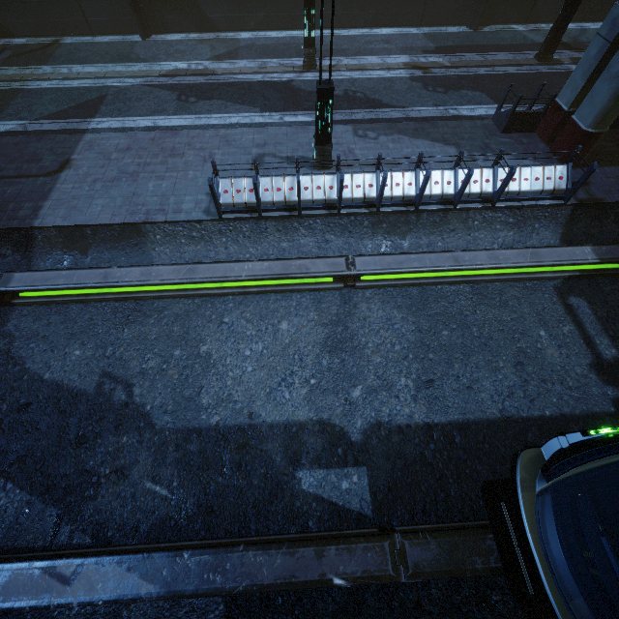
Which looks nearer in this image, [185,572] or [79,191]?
[185,572]

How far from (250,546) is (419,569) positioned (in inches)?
117

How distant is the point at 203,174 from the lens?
34.5 feet

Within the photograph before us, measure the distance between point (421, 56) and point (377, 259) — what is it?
13.2 meters

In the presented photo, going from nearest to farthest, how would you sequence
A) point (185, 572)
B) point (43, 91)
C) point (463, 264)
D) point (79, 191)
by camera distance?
point (185, 572) < point (463, 264) < point (79, 191) < point (43, 91)

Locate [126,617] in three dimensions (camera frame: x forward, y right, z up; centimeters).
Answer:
(550, -326, -548)

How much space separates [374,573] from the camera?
5.35 metres

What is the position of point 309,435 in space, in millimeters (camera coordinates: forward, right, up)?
(7195, 11, -2934)

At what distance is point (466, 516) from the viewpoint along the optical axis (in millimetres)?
6367

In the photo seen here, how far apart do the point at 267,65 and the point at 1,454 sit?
17.7m

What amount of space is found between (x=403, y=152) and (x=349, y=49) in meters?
8.96

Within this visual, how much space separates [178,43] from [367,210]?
15529 mm

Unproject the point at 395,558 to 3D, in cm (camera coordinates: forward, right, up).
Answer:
(551, 152, -443)

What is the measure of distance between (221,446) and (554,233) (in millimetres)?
11799

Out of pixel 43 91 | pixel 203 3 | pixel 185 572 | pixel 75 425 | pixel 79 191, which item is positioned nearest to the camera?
pixel 185 572

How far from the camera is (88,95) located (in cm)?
1341

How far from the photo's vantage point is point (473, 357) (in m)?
8.19

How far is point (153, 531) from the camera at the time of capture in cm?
626

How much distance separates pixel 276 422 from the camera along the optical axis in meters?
7.36

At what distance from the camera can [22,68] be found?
1480 cm

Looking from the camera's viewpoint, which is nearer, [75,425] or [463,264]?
[75,425]

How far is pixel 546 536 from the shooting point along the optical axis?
3.95 m
